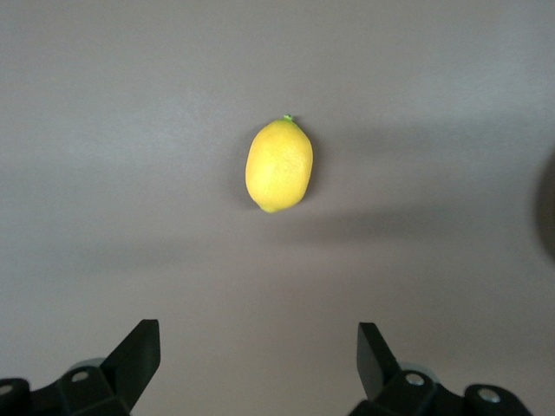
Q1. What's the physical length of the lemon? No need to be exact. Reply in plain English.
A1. Probably 97 millimetres.

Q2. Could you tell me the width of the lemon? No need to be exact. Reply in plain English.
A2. That'd be about 60 millimetres.

